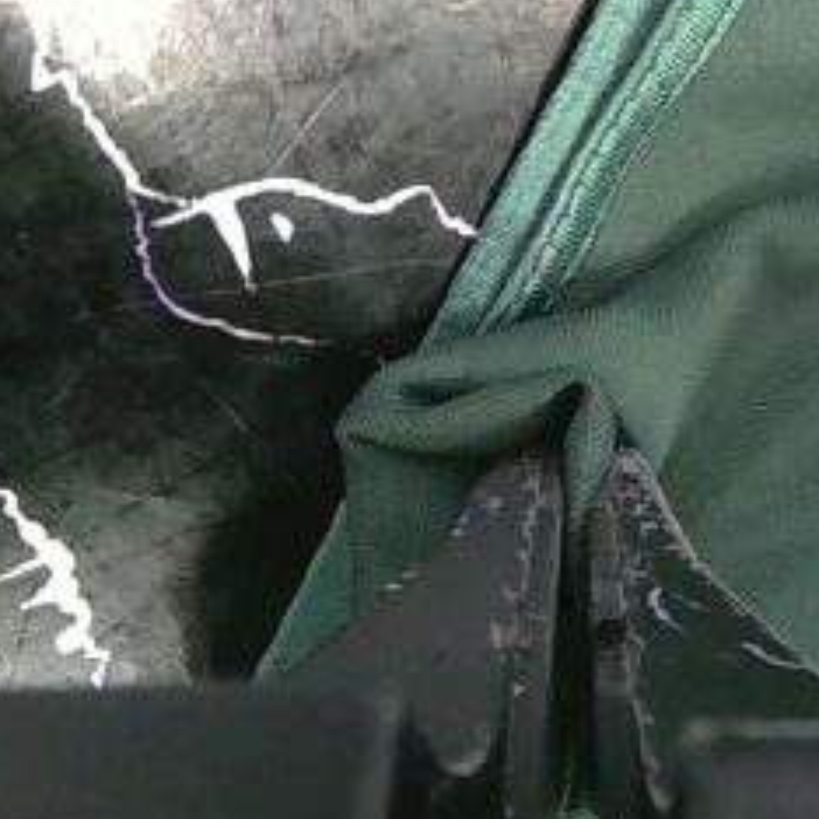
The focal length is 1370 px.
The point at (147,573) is 0.000 m above the work surface.
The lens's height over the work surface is 0.106 m.
